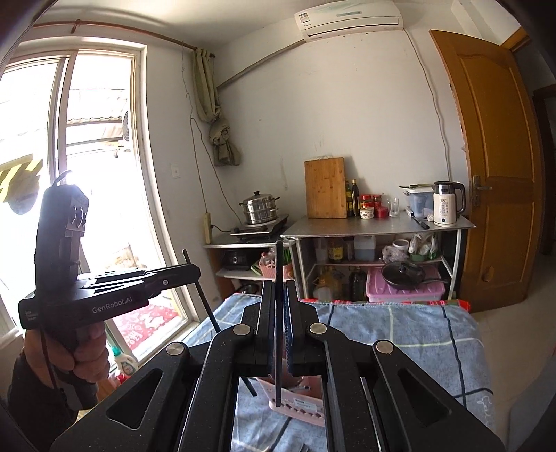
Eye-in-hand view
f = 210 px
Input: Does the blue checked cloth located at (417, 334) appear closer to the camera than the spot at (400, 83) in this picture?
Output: yes
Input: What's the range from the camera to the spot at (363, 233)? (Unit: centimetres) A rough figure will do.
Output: 113 centimetres
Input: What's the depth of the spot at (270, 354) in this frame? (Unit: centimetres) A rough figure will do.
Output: 7 centimetres
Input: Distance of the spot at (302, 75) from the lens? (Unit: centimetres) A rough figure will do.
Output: 135 centimetres
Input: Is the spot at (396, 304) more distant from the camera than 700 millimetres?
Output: no
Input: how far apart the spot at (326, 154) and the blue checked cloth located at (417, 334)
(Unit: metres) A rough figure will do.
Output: 1.39 metres
